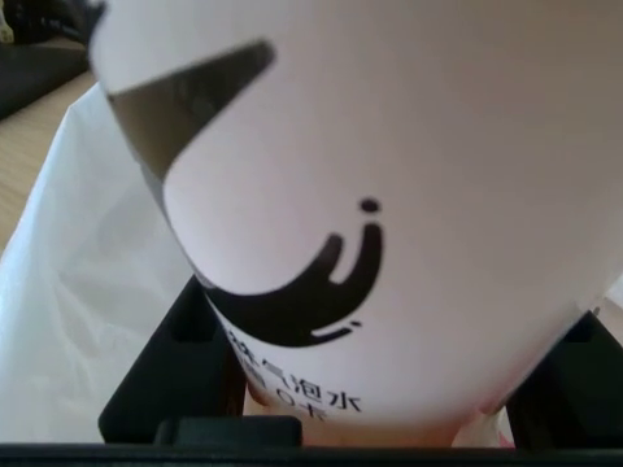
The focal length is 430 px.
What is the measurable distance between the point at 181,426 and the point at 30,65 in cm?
43.9

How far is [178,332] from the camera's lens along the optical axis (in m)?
0.09

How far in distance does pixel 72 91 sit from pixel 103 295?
33.1cm

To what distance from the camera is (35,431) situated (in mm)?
96

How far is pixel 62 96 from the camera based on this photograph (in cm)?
37.4

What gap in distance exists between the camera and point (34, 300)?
9.9 cm

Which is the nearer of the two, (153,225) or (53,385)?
(53,385)

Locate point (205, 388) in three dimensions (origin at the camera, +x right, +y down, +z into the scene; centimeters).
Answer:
(-1.8, 2.7, 7.4)

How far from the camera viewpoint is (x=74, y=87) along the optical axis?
0.39 m

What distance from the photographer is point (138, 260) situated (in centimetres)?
13.1

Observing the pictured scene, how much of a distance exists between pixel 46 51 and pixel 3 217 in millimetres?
238

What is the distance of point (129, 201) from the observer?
0.417 ft

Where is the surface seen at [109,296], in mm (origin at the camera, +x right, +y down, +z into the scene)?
(-54, 17, 119)

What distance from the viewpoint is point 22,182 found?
284 millimetres

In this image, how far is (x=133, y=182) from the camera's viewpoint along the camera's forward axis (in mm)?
129

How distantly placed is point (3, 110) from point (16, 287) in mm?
326

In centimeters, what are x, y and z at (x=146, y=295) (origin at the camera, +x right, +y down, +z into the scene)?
(-5.0, 1.9, 13.3)

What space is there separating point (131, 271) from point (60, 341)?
0.03 meters

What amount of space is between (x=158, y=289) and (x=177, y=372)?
66 mm

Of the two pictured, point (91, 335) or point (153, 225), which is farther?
point (153, 225)
